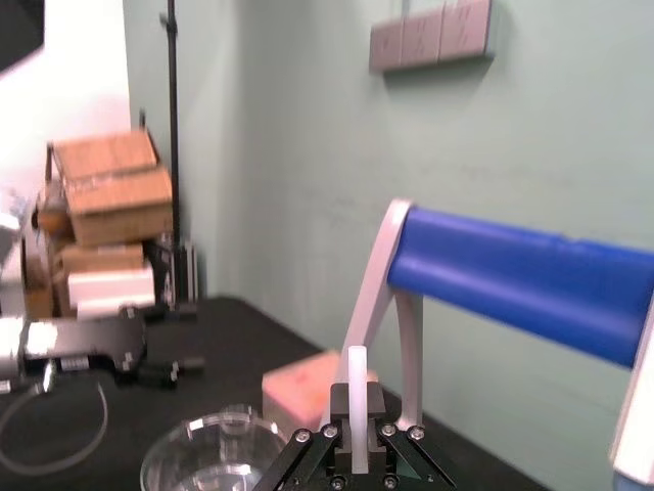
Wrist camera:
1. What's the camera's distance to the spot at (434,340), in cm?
81.9 centimetres
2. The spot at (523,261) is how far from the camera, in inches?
10.9 inches
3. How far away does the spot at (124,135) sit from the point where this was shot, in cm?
163.7 centimetres
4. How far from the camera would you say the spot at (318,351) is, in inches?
25.5 inches
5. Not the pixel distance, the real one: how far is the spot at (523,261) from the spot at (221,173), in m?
1.358 metres
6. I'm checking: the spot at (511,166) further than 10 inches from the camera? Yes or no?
yes
